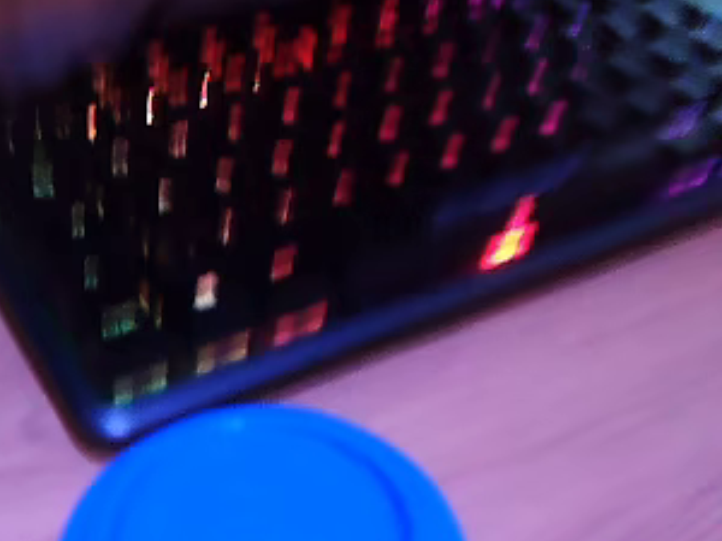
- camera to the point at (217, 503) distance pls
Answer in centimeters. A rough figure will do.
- 9 cm
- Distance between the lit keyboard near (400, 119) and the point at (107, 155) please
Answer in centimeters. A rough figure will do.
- 9 cm
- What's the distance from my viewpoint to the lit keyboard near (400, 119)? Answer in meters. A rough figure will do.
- 0.34 m
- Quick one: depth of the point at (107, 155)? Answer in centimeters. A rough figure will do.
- 31 cm
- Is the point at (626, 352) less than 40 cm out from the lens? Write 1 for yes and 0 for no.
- 1
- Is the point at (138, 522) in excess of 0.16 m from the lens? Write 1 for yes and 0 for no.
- 0
